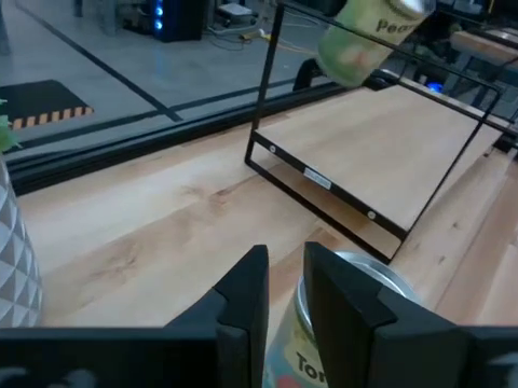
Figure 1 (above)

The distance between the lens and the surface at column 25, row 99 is 2.02 meters.
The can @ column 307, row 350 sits 0.17 meters from the camera.
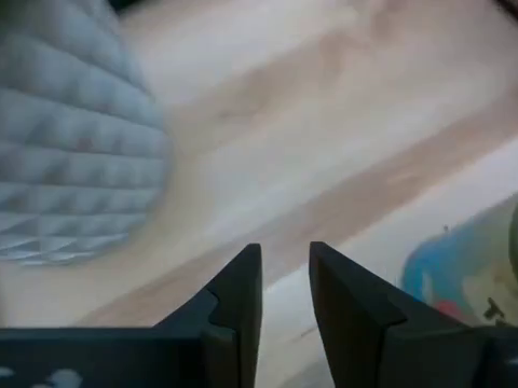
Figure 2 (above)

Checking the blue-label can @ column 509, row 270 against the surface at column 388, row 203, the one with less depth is the blue-label can @ column 509, row 270.
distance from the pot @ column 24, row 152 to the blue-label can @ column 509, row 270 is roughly 0.15 meters
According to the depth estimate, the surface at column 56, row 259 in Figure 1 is 0.27 meters from the camera.
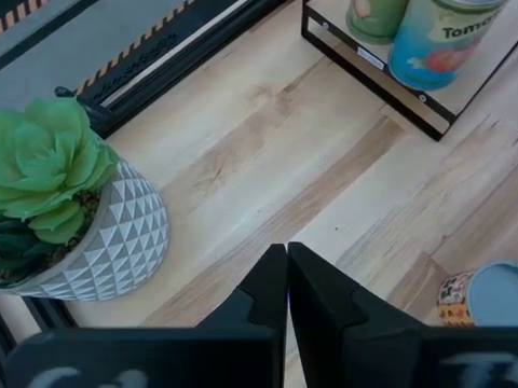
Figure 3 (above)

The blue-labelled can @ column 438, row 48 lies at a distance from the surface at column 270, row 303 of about 0.30 meters.
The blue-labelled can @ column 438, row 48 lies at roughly 0.29 meters from the camera.
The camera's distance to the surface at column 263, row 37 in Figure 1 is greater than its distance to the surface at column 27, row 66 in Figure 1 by 1.70 meters.
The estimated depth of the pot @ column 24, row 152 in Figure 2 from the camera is 0.11 meters.
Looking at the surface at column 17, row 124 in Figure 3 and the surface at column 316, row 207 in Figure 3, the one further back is the surface at column 316, row 207 in Figure 3.
